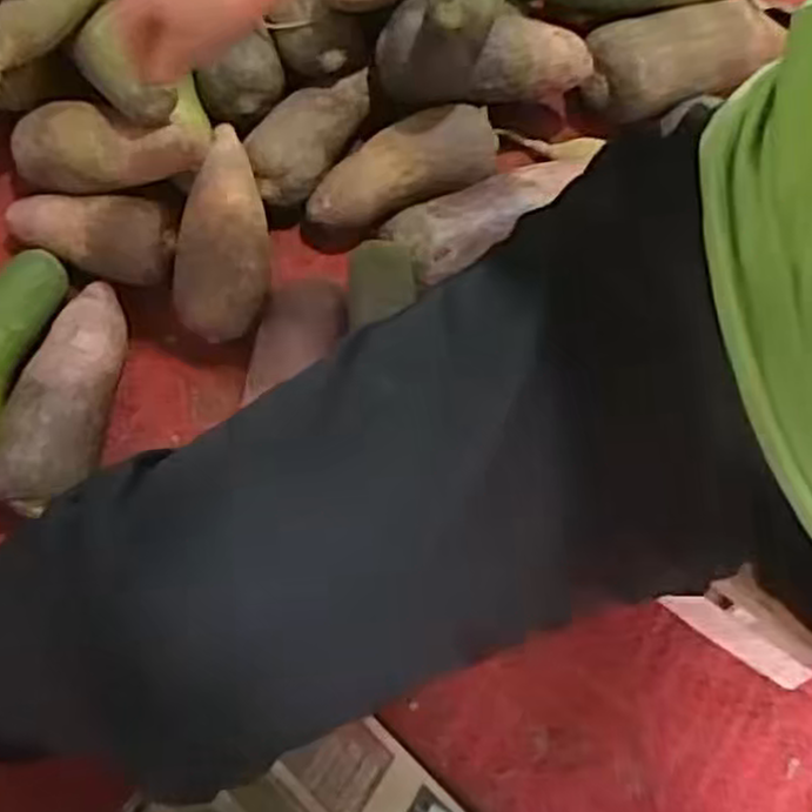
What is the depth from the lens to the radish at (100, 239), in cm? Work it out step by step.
Opposite edges: (8, 231), (175, 234)
Real size across the line of sight ≈ 13.2 cm
Size in pixels = √((175 - 8)² + (234 - 231)²) = 167 px
Focal length ≈ 870 px
Depth = focal length × real size / size in pixels = 870 × 13.2 / 167 = 68.8 cm
